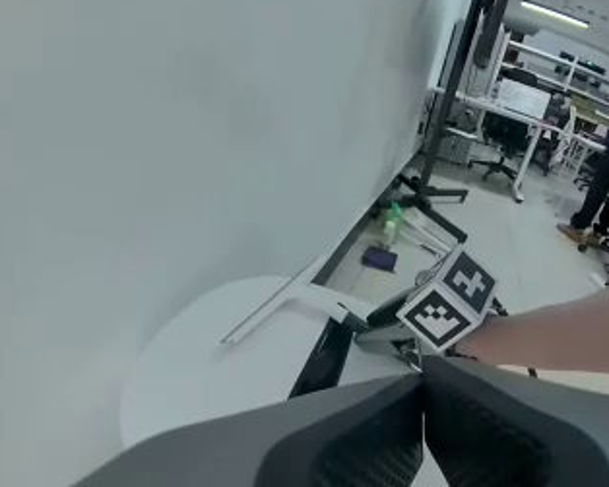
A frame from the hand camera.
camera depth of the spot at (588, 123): 241.7 centimeters
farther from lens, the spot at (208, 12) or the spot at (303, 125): the spot at (303, 125)
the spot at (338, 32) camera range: 59.9 centimeters
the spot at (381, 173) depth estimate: 145.6 centimeters
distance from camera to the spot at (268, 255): 73.8 centimeters
